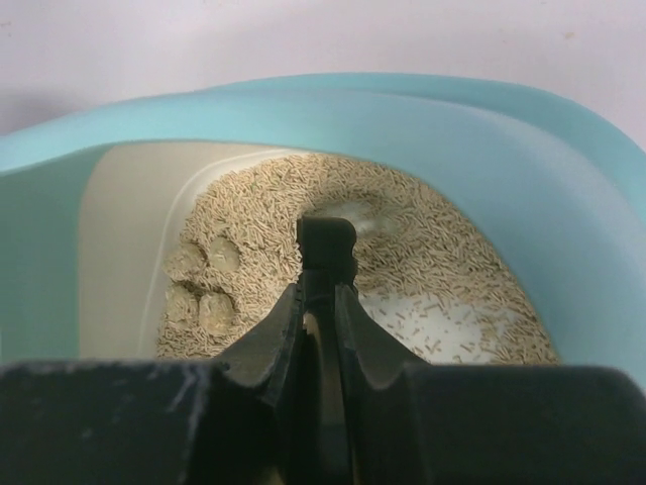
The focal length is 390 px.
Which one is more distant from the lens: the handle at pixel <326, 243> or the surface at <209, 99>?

The handle at pixel <326, 243>.

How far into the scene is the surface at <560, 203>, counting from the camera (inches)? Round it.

8 inches.

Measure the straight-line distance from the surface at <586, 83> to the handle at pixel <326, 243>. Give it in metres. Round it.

0.16 metres.

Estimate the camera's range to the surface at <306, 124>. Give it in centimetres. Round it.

11 centimetres.

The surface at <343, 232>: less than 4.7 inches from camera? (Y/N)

N.

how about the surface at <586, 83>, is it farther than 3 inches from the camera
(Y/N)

Y.

